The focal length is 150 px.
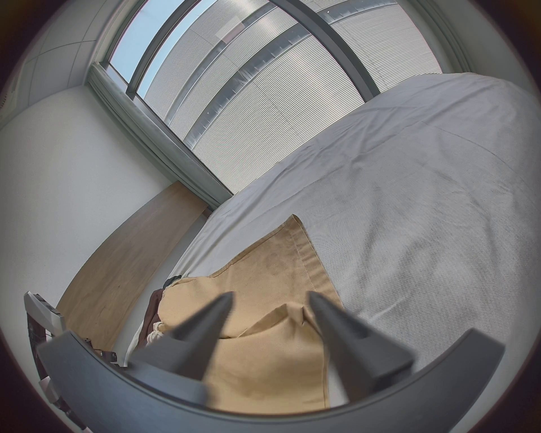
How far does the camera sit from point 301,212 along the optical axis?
0.993 ft

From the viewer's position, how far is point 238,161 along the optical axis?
116.0 cm

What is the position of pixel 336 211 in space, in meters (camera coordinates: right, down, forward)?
(0.110, -0.009, 0.229)

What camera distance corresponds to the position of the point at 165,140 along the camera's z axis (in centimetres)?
98.5

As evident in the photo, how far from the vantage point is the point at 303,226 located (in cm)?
26.1

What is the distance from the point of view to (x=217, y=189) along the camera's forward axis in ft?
4.094

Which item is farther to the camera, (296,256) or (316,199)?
(316,199)

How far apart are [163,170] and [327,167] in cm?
144.4

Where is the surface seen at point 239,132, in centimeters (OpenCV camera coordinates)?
(-23.6, -64.8, 102.1)

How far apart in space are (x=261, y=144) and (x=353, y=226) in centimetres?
105.3

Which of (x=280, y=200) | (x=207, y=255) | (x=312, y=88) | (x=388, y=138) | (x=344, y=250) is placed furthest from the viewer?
(x=312, y=88)

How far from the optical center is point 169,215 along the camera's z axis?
1026mm

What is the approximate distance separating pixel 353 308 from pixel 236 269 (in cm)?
25.6

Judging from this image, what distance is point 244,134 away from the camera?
1.028 meters

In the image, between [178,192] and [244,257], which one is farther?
[178,192]

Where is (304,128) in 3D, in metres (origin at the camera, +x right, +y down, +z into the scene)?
(0.251, -0.632, 0.938)

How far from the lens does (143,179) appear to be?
1.012 meters

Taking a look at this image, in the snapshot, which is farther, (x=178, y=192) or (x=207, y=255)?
(x=178, y=192)

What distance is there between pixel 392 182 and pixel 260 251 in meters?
0.268

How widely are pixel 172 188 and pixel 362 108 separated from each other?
151.4 cm

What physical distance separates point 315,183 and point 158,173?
146.7 centimetres

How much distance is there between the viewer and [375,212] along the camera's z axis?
170 mm

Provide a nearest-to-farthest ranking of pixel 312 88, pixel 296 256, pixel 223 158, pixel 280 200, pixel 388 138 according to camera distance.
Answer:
pixel 296 256 < pixel 388 138 < pixel 280 200 < pixel 312 88 < pixel 223 158
